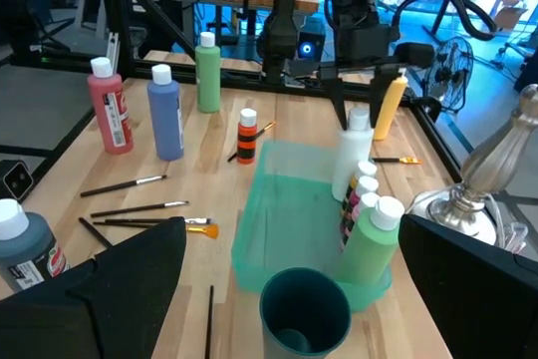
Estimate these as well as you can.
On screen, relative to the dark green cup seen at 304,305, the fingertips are higher.
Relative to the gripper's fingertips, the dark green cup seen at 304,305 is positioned 0.03 meters to the right, 0.19 meters down and 0.18 meters forward.
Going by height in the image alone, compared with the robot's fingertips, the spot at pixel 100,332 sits lower.
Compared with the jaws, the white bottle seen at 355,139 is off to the right.
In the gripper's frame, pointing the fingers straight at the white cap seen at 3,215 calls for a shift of 0.22 meters to the left and 0.06 meters down.
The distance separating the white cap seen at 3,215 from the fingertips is 0.27 meters.
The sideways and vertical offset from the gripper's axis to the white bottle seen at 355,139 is 0.11 meters to the right and 0.05 meters down.
